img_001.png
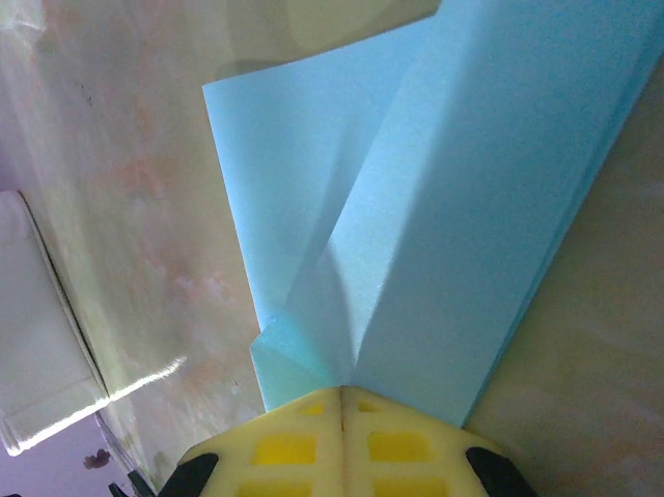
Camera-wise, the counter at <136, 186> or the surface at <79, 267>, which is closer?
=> The counter at <136, 186> is closer to the camera.
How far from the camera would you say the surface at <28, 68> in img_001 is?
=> Its depth is about 209 millimetres.
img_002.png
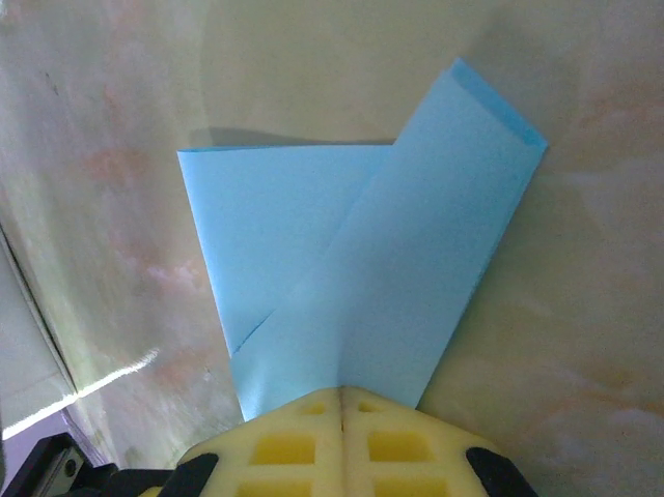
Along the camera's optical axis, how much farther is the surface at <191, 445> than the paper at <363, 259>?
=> Roughly 126 millimetres.
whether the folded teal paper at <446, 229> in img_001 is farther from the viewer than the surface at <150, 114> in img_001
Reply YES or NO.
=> NO
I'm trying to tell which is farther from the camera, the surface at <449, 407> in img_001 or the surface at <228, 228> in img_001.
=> The surface at <228, 228> in img_001 is more distant.
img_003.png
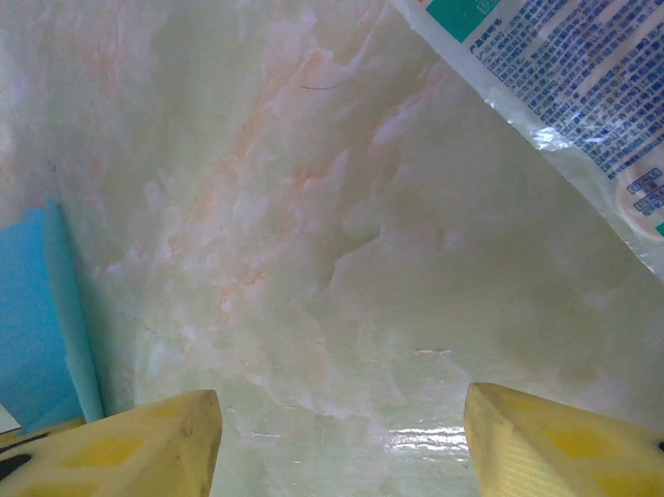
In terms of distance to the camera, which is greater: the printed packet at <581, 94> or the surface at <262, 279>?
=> The surface at <262, 279> is further.
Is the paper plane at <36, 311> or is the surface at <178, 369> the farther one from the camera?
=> The farther one is the paper plane at <36, 311>.
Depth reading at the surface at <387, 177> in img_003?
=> 120 millimetres.
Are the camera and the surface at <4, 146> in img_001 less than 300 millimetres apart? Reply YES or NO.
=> NO
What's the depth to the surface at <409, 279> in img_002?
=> The camera is 68 millimetres from the surface at <409, 279> in img_002.
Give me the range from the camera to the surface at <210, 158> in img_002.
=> It's roughly 94 millimetres from the lens.
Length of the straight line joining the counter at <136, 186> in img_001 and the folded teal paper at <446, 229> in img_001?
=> Around 131 millimetres, point to point.
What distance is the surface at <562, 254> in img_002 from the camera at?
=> 52 millimetres or so.
